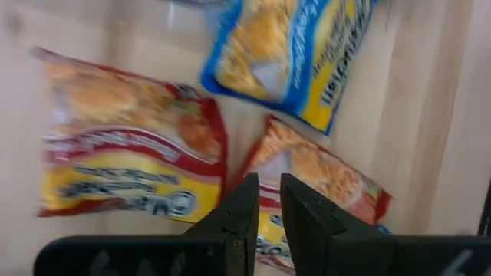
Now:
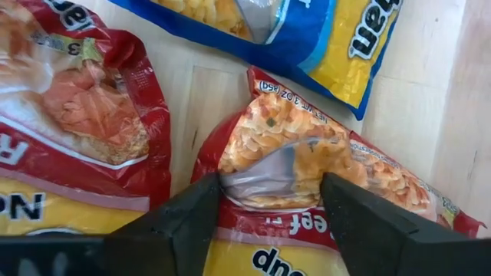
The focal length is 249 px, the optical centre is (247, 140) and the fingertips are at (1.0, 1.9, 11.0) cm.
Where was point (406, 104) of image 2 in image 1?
[356, 122]
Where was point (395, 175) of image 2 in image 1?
[339, 173]
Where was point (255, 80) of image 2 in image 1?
[270, 119]
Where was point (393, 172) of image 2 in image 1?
[338, 170]
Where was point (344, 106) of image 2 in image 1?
[317, 131]
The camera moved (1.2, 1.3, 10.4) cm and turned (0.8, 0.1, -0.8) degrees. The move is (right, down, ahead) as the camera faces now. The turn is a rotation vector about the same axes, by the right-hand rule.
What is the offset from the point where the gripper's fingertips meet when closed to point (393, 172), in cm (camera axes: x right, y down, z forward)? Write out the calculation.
Match in image 1: (338, 170)
Lens distortion: small
With the camera's turn undone = (338, 170) rotated by (-0.8, -0.1, 0.8) degrees = (337, 175)
Shift in x = 337 − 393 = -56 px
Pixels from centre = 337 − 247 = 90 px
Depth = (focal length × move right − pixels from centre × move ahead) ÷ shift = (249 × 1.2 − 90 × 10.4) ÷ (-56) = (298.8 − 936) ÷ (-56) = -637.2 ÷ (-56) = 11.4 cm
Right of the camera = (x − centre x) × depth ÷ focal length = (393 − 247) × 11.4 ÷ 249 = 6.7 cm
Down from the camera = (y − centre y) × depth ÷ focal length = (172 − 140) × 11.4 ÷ 249 = 1.5 cm
Offset = (right, down, depth) − fingertips = (6.7, 1.5, 11.4) − (1.0, 1.9, 11.0) = (5.7, -0.4, 0.4) cm
Between the fingers? no
